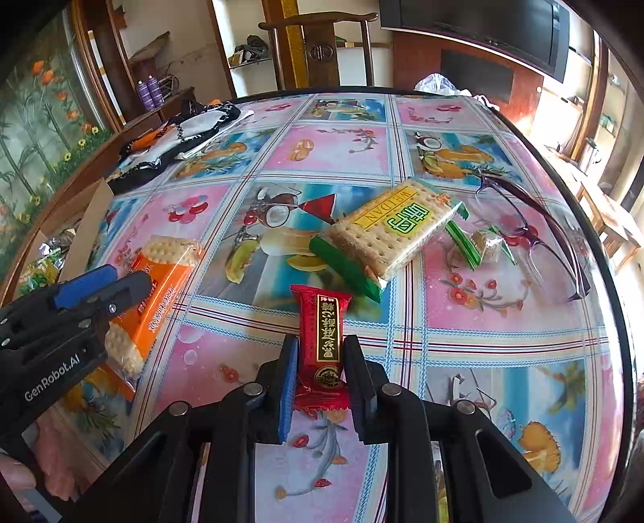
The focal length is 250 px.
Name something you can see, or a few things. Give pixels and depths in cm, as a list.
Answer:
- small green candy (485, 246): 12.8 cm
- small red snack bar (327, 342): 11.5 cm

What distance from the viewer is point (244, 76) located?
104.0cm

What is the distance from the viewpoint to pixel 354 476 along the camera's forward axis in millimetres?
91

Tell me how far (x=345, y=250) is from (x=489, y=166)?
0.681 feet

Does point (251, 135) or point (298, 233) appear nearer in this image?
point (298, 233)

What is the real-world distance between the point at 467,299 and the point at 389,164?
15.4 cm

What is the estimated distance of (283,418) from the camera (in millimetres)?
70

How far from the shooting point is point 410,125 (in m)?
0.274

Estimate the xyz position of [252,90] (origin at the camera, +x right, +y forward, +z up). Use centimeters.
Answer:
(-39.0, 113.4, 112.7)

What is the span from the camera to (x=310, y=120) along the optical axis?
303 millimetres

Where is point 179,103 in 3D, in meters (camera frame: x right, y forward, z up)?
(-0.853, 1.060, 1.081)

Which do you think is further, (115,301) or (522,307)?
(522,307)

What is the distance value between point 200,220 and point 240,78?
4.587ft

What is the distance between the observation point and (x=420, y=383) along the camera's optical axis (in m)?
0.113

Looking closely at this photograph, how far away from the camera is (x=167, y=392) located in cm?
12.1

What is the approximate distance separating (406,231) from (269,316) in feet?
0.320

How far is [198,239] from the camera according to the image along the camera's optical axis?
0.189 metres

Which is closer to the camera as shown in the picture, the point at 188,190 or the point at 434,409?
the point at 434,409
